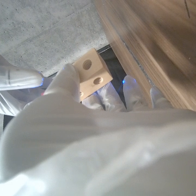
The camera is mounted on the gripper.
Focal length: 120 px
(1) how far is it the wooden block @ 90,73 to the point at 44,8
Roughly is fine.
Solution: 65 cm
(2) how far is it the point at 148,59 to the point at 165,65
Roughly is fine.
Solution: 6 cm
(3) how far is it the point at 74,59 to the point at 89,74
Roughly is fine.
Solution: 79 cm
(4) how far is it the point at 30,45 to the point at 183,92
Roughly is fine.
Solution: 78 cm
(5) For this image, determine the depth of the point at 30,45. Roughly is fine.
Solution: 72 cm
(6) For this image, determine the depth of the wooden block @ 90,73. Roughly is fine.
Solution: 12 cm
